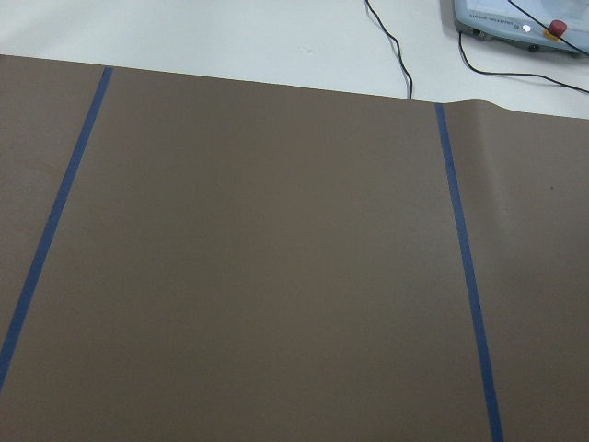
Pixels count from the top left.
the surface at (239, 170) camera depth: 45 cm
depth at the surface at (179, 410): 33 cm
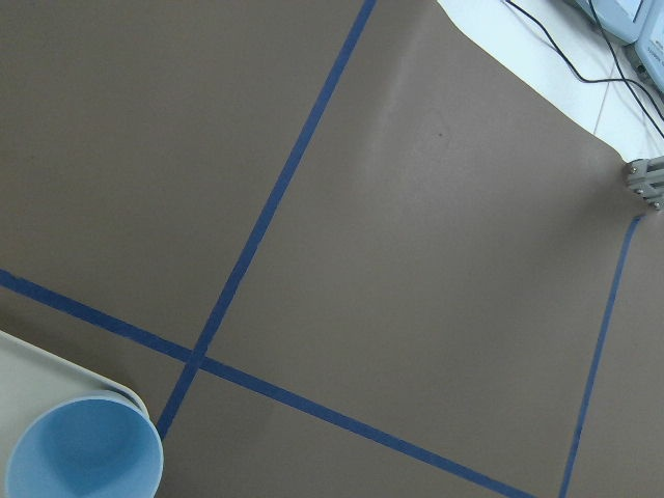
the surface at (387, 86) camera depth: 45 cm
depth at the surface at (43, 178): 33 cm
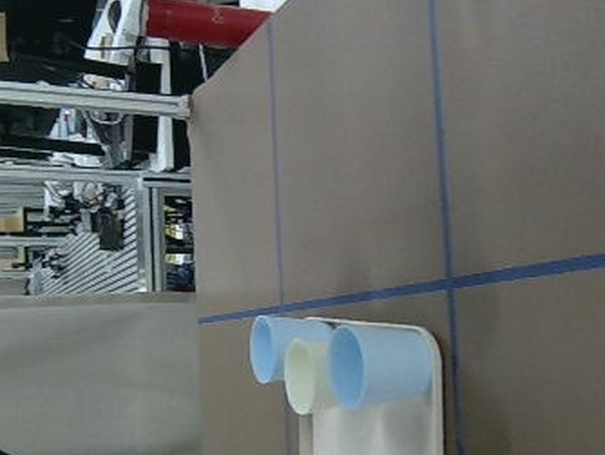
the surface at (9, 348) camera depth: 186 cm
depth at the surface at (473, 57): 72 cm
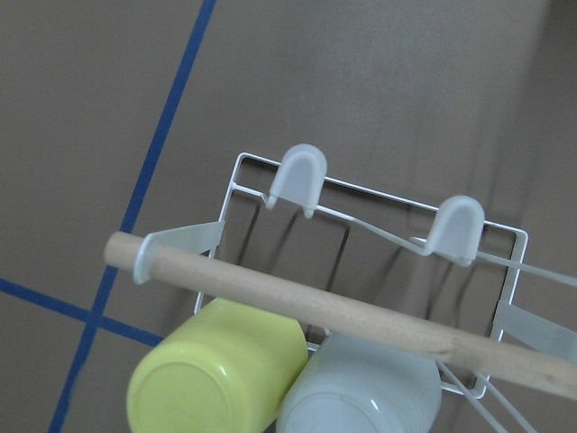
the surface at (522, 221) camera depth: 33 cm
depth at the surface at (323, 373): 18 cm
